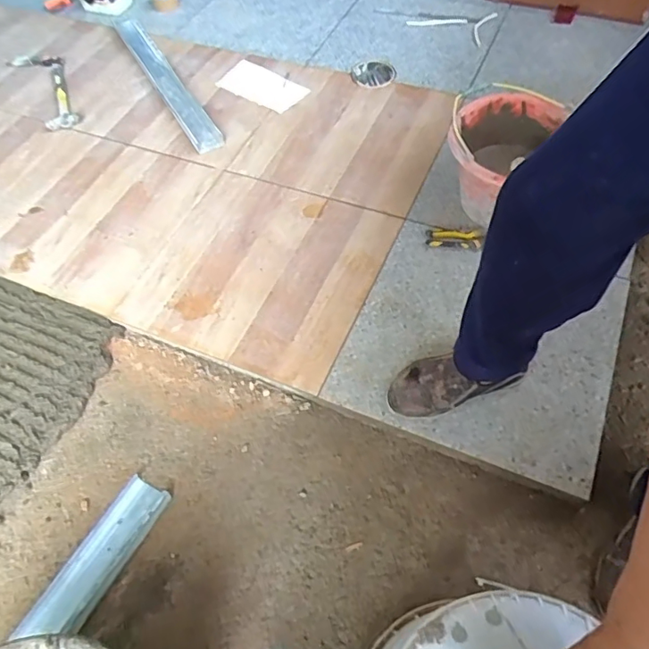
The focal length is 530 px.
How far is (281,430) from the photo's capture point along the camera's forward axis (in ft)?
3.29

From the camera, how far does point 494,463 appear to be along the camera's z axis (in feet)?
2.98

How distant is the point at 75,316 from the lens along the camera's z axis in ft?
3.70

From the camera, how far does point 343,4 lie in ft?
5.62

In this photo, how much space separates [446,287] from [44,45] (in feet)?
4.59

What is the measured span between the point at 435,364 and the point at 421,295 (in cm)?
19.0

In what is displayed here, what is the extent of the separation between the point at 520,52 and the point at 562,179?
1.27 metres

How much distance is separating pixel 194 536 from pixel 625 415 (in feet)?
2.65

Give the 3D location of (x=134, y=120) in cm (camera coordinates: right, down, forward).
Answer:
(-50.5, -54.3, 141.2)

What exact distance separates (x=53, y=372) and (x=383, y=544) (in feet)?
2.36

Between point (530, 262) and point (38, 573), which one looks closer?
point (530, 262)

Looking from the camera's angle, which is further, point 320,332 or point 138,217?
point 138,217

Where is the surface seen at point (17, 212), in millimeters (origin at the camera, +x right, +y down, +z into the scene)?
(-741, -272, 1287)

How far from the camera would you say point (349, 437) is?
0.98 m

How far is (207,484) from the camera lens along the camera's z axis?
957 mm

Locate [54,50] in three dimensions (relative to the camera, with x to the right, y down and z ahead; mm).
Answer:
(-772, -785, 1525)

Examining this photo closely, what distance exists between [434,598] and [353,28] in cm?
156.0

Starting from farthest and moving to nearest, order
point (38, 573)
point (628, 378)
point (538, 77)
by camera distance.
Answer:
point (538, 77) → point (628, 378) → point (38, 573)

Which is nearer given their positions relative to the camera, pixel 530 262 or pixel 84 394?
pixel 530 262

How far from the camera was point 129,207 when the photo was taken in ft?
4.09

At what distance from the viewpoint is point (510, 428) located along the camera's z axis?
934 mm

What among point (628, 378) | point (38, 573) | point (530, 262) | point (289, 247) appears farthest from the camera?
point (289, 247)

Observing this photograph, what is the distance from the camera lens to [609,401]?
3.150ft
